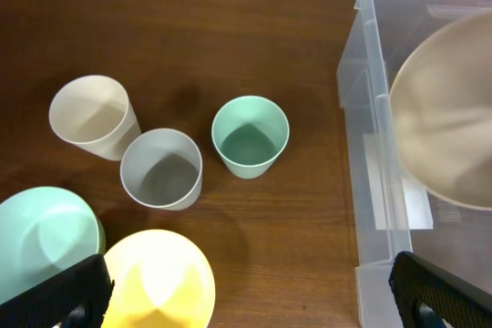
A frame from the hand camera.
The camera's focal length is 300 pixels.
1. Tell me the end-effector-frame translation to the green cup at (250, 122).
Using the gripper's own axes, the move from the fingertips to the green cup at (250, 122) is 0.5 centimetres to the left, 3.7 centimetres down and 26.6 centimetres forward.
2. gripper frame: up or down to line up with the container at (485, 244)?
In gripper coordinates, the vertical direction toward the container at (485, 244) is down.
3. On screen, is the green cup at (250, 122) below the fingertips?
No.
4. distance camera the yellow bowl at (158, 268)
That's 32.7 centimetres.
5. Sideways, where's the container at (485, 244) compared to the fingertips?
28.0 centimetres to the right.
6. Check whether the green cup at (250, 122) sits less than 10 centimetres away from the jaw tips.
no
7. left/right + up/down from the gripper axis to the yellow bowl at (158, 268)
Move 10.5 centimetres to the left and 17.4 centimetres down.
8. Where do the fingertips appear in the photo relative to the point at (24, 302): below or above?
In the photo, the fingertips are above the point at (24, 302).
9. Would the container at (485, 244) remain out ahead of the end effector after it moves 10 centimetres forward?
yes
